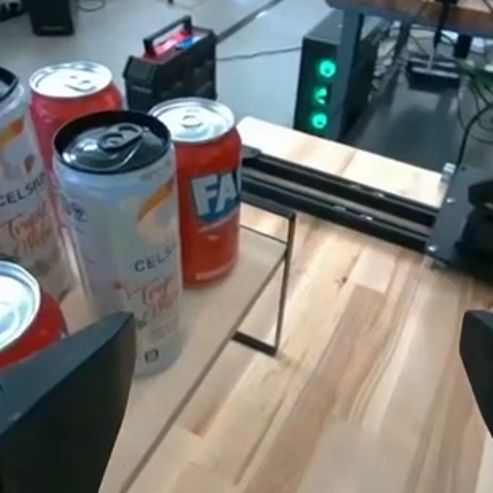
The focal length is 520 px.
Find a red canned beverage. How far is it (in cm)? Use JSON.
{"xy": [197, 120], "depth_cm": 32.7}
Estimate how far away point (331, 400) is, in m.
0.49
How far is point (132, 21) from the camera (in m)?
3.47
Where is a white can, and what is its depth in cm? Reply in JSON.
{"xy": [115, 150], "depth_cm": 24.1}
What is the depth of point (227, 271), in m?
0.39
